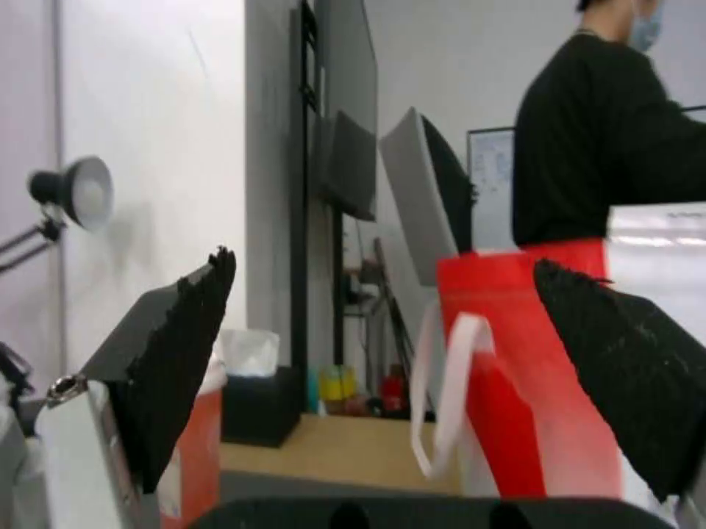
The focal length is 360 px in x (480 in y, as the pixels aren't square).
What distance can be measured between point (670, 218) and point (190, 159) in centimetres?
91.9

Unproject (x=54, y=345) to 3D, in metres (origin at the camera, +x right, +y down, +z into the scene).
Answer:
(-0.799, 0.164, 0.935)

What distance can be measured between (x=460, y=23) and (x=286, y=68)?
7.085 ft

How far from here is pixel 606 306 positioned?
9.1 cm

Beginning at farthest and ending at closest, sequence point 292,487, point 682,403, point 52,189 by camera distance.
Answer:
point 52,189
point 292,487
point 682,403

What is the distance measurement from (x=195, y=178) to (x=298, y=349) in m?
0.426

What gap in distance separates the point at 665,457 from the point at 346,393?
3.381 ft

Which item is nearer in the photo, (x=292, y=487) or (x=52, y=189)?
(x=292, y=487)

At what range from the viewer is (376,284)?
8.382 feet

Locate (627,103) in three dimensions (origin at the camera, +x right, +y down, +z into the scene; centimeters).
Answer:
(55.7, -24.4, 71.9)

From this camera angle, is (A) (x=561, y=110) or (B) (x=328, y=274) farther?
(B) (x=328, y=274)

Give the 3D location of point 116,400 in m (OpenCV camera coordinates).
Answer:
(-0.048, 0.021, 0.071)

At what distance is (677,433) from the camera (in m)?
0.074

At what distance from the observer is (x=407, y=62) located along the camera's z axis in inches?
110.47

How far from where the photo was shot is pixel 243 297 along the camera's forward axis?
0.868 meters

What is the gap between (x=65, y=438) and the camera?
0.061 m

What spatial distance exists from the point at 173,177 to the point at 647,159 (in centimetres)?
104.8

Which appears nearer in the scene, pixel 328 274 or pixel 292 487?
pixel 292 487

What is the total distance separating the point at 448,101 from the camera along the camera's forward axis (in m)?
2.736

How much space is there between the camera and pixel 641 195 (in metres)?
0.716

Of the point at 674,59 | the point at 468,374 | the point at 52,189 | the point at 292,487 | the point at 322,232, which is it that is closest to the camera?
the point at 468,374

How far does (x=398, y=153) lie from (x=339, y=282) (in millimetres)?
627

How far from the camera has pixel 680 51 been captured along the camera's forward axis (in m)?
2.366
